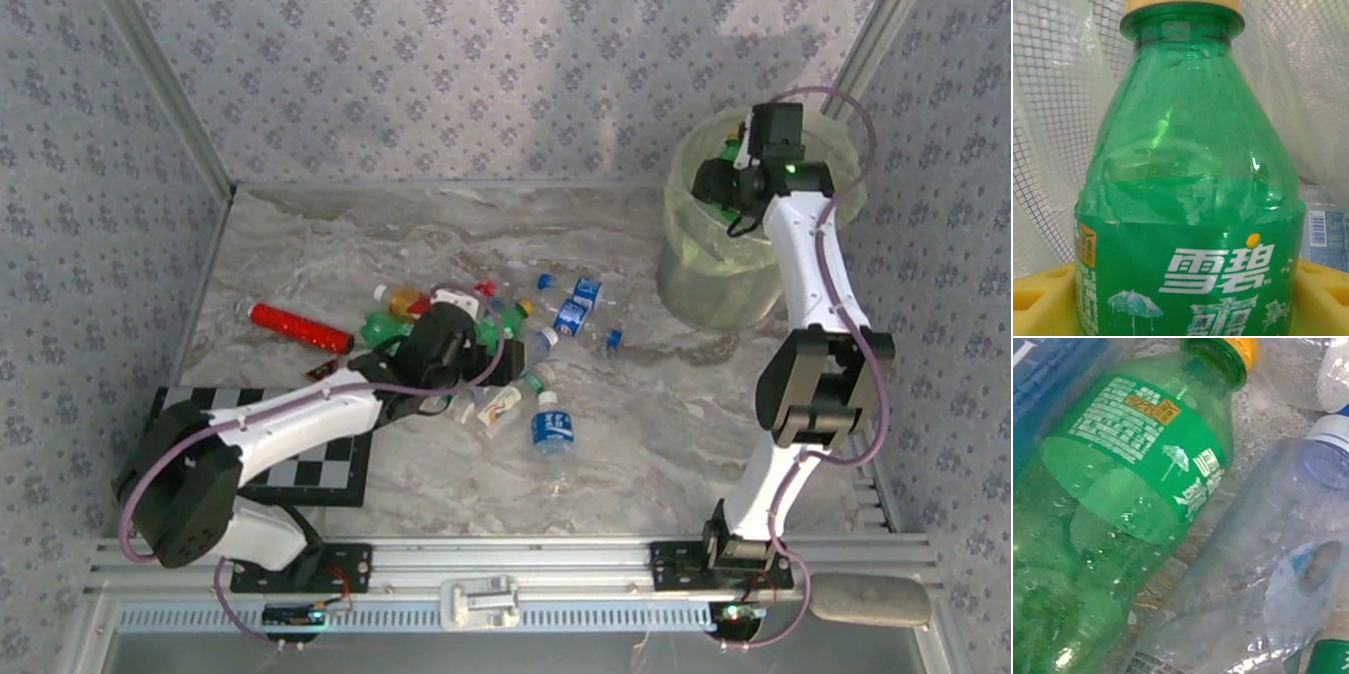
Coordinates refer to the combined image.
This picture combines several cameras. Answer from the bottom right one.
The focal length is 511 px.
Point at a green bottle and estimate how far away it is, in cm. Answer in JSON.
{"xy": [1078, 535], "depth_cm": 15.1}
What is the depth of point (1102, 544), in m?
0.153
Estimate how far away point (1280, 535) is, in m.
0.181
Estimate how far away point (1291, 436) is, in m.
0.256
